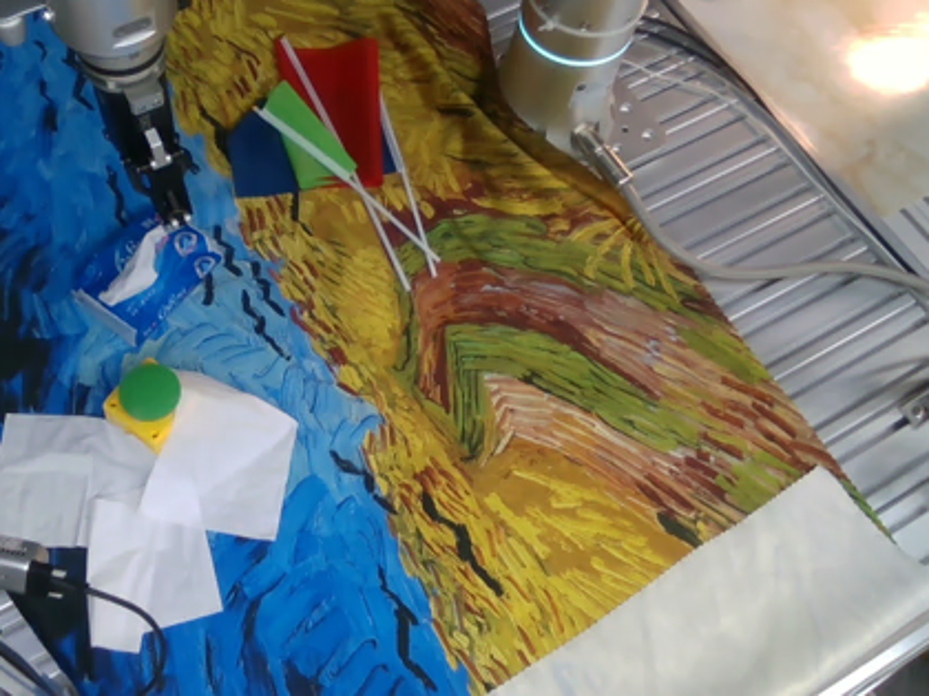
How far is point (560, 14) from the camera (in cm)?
103.6
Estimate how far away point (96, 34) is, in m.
0.72
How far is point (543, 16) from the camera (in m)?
1.06
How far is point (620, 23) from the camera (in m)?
1.03
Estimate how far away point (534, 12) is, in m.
1.07
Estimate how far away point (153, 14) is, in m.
0.73
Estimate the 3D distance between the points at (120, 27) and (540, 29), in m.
0.52
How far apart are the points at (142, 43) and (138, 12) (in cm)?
3.1
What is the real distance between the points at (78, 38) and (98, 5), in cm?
4.2
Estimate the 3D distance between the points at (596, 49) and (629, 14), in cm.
5.0
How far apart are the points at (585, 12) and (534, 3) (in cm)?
6.4
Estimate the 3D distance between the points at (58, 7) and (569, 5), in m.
0.54
